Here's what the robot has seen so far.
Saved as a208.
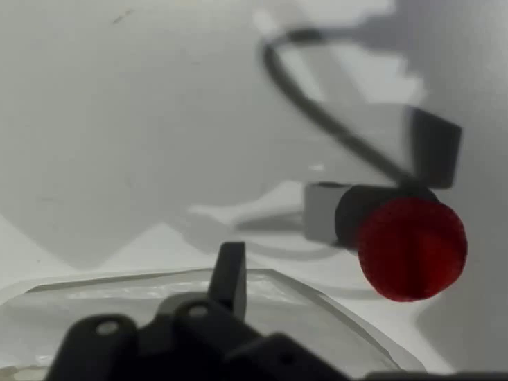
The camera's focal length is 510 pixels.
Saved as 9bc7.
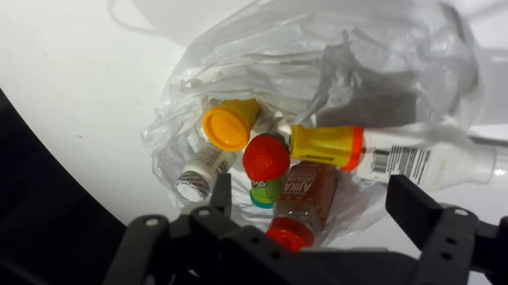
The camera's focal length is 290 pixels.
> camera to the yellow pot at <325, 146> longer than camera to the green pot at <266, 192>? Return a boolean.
false
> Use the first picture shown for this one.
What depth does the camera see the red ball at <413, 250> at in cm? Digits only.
19.9
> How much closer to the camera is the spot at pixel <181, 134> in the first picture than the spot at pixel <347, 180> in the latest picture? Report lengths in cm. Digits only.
7.9
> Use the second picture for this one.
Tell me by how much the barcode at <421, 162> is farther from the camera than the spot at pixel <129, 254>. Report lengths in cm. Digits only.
14.8
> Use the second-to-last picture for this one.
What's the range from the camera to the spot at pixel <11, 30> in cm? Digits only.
22.7
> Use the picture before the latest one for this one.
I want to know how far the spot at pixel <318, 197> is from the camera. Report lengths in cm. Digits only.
23.4
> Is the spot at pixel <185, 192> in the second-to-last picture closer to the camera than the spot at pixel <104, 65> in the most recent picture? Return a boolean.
true
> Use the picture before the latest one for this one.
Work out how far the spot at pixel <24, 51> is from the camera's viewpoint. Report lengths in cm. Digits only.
23.0
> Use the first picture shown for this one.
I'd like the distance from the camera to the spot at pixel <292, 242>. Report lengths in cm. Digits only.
24.7
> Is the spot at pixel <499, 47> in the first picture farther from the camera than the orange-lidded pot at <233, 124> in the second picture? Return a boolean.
false
